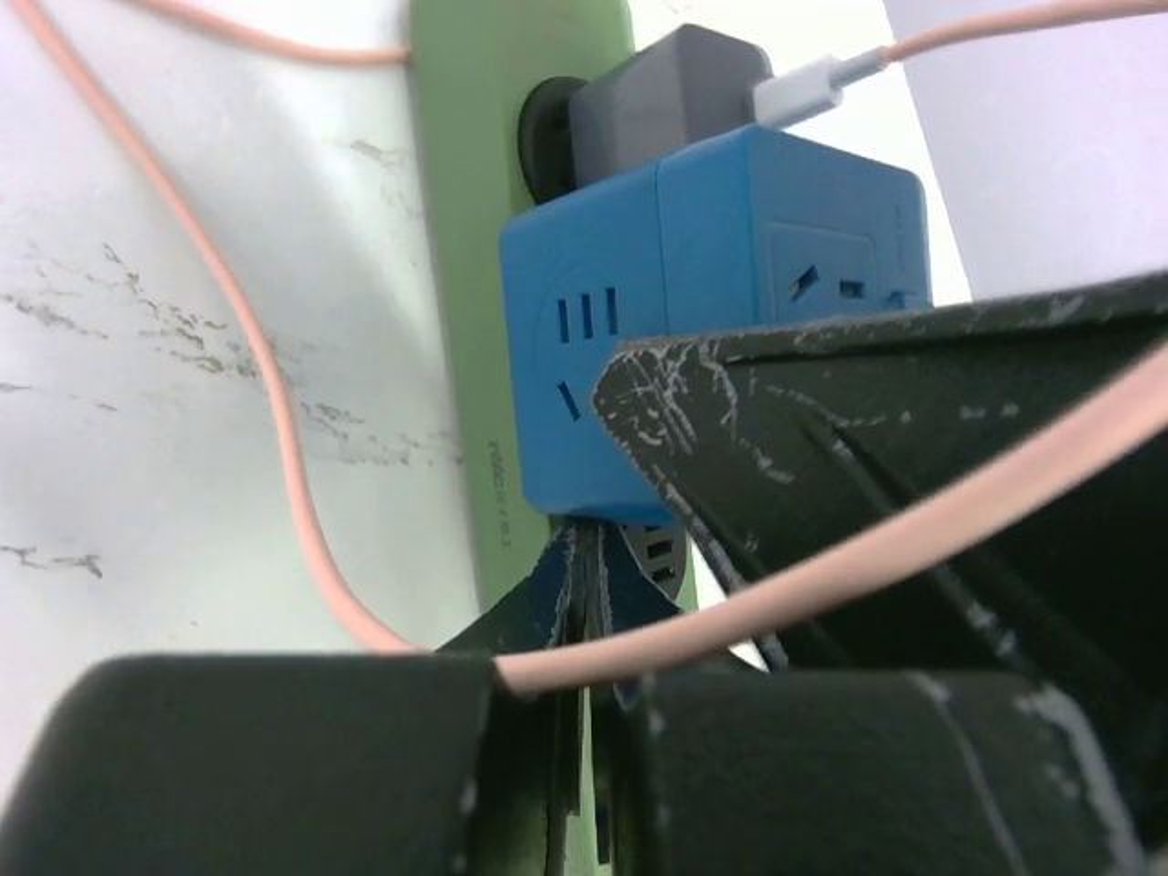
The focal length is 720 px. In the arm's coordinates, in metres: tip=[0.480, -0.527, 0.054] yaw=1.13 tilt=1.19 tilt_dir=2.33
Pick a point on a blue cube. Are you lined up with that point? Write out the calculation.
Blue cube: at (701, 256)
Spot straight below the gripper: (488, 535)
Offset right in the picture ≈ -0.023 m (measured in the arm's xy plane; from this camera angle, the point appears right of the landing spot)
Offset up in the picture ≈ 0.037 m
Picture right, in the arm's axes = (cos(yaw), sin(yaw)) = (cos(1.13), sin(1.13)) = (0.427, 0.904)
Picture up, in the arm's axes = (-sin(yaw), cos(yaw)) = (-0.904, 0.427)
Move = offset right × picture right + offset up × picture up = -0.023 × (0.427, 0.904) + 0.037 × (-0.904, 0.427) = (-0.043, -0.005) m
Goal = tip + move = (0.480, -0.527) + (-0.043, -0.005) = (0.437, -0.532) m
Distance to move = √((-0.043)² + (-0.005)²) = 0.043 m
Lined up (within 0.02 m)? 0.043 ≥ 0.02, so no
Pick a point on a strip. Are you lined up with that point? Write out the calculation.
Strip: at (475, 274)
Spot straight below the gripper: (488, 535)
Offset right in the picture ≈ -0.019 m
Offset up in the picture ≈ 0.055 m
Picture right, in the arm's axes = (cos(yaw), sin(yaw)) = (cos(1.13), sin(1.13)) = (0.427, 0.904)
Picture up, in the arm's axes = (-sin(yaw), cos(yaw)) = (-0.904, 0.427)
Move = offset right × picture right + offset up × picture up = -0.019 × (0.427, 0.904) + 0.055 × (-0.904, 0.427) = (-0.058, 0.006) m
Goal = tip + move = (0.480, -0.527) + (-0.058, 0.006) = (0.422, -0.521) m
Distance to move = √((-0.058)² + 0.006²) = 0.058 m
Lined up (within 0.02 m)? 0.058 ≥ 0.02, so no
